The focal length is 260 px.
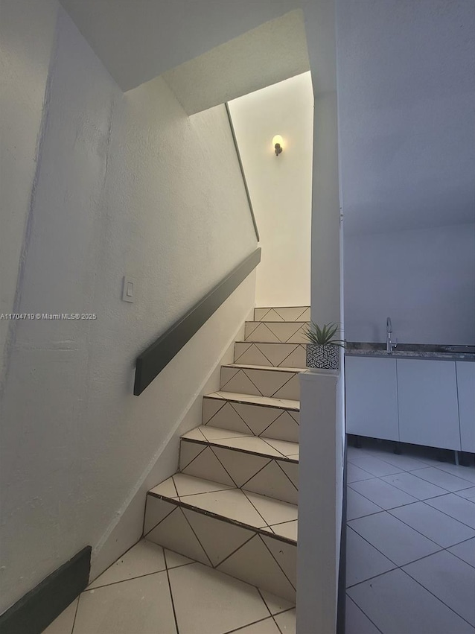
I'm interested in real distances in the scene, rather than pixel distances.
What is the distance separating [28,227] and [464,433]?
10.8 ft

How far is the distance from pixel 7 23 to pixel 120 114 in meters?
0.39

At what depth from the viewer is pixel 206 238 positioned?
177cm

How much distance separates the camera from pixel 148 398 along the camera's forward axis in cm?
121

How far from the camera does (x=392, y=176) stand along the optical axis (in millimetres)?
2452

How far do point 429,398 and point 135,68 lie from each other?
10.3 feet

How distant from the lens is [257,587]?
948 millimetres

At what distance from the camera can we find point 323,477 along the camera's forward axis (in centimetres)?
79

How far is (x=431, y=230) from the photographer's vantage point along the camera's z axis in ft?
10.5

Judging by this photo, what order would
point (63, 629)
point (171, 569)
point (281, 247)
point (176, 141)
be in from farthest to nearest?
1. point (281, 247)
2. point (176, 141)
3. point (171, 569)
4. point (63, 629)

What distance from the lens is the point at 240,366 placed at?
1.88m

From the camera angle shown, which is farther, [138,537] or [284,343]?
[284,343]

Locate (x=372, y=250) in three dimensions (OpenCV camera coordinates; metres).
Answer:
(1.76, -0.86, 3.41)

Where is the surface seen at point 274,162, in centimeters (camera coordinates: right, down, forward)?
(45, -187, 318)

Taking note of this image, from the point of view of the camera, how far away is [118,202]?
1069 millimetres

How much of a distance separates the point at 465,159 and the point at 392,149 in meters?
0.64

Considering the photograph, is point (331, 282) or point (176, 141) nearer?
point (331, 282)

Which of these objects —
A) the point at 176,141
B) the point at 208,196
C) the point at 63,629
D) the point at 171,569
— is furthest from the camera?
the point at 208,196

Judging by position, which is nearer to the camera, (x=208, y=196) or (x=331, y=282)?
(x=331, y=282)

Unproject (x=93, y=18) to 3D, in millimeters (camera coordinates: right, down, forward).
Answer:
(-484, -1000, 877)

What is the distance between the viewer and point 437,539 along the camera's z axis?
4.57 feet

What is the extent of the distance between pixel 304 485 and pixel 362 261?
3.25 m

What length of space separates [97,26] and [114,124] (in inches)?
10.7
